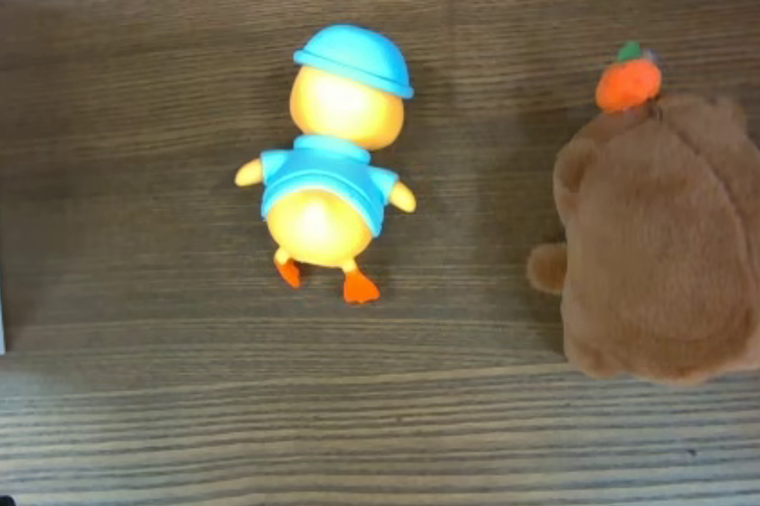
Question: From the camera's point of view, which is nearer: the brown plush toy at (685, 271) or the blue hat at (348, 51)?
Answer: the brown plush toy

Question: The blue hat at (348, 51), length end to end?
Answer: 1.7 in

